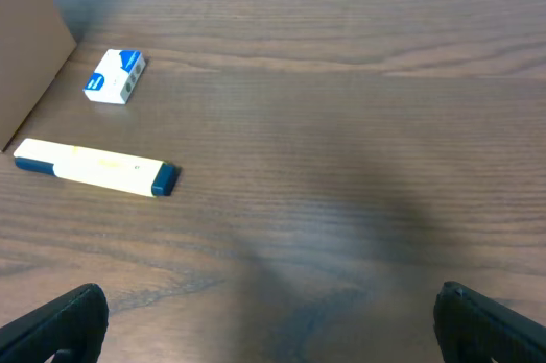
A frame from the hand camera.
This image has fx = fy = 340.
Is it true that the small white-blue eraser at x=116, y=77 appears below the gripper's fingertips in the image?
no

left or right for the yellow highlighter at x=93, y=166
left

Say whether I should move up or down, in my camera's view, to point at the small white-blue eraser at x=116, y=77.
up

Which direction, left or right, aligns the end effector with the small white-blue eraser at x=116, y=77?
left

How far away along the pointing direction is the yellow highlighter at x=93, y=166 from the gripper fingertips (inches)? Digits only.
5.5

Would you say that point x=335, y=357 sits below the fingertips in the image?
yes

